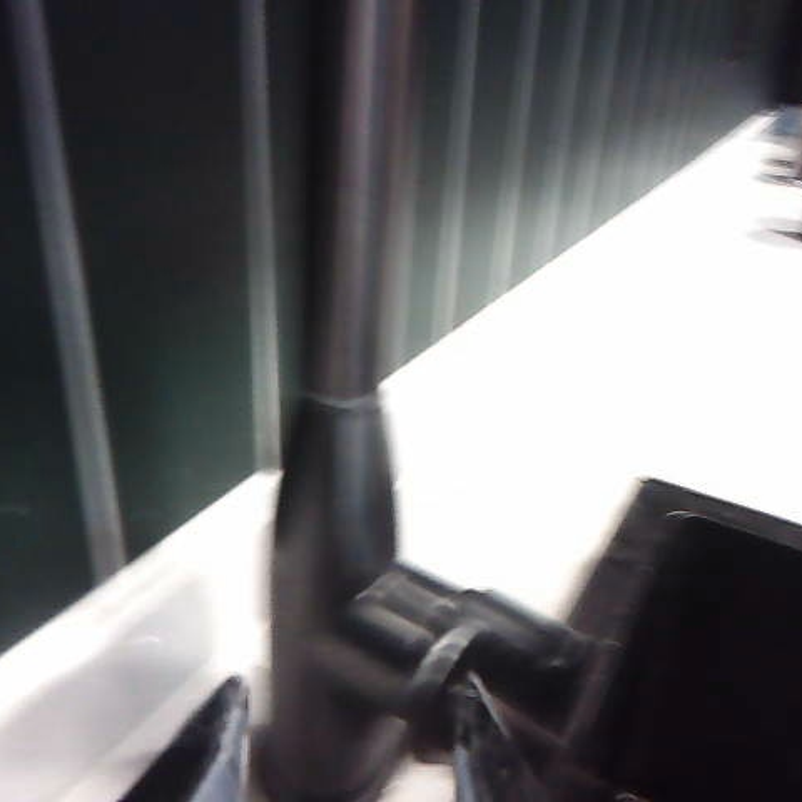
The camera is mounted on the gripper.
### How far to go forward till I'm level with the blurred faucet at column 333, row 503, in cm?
That'd be 8.7 centimeters.

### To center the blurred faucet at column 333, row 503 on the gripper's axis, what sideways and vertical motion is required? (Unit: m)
You'd move 0.015 meters left and 0.033 meters down.

